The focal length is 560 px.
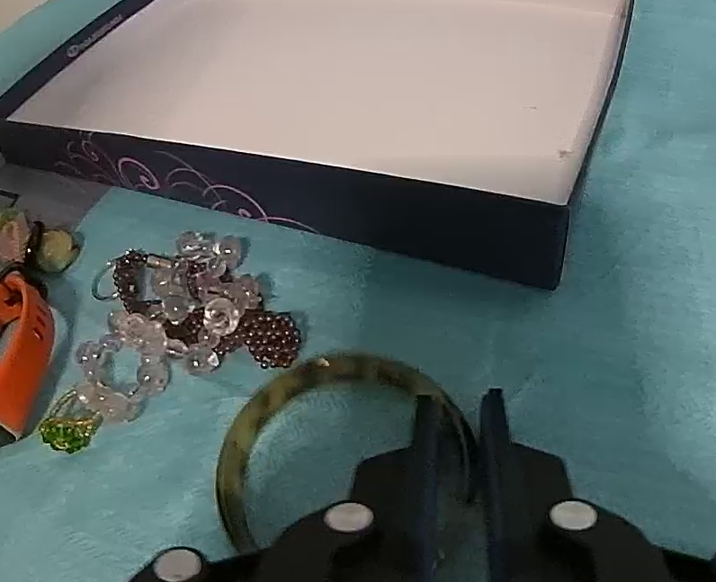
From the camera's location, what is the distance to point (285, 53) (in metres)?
0.255

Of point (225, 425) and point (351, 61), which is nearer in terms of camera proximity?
point (225, 425)

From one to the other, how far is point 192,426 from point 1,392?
0.064 meters

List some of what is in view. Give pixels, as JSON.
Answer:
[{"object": "mottled green-brown bangle", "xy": [272, 419]}]

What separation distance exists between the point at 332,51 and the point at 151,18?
0.537 feet

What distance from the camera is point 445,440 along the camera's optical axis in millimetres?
125

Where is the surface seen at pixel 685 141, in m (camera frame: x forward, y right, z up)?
(0.169, 0.117, 0.055)

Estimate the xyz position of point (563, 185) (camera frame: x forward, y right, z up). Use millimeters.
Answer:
(166, 65, 34)

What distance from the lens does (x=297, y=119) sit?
21.6cm

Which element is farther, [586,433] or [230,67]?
[230,67]

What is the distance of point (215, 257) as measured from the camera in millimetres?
175

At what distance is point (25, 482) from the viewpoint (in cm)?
14.1

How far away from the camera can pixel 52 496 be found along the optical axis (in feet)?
0.449

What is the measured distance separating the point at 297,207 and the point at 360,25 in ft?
0.472

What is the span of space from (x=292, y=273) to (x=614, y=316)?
94 mm

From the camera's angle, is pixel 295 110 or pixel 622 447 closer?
pixel 622 447

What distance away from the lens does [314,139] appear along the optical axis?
20.5cm

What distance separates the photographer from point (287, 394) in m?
0.141
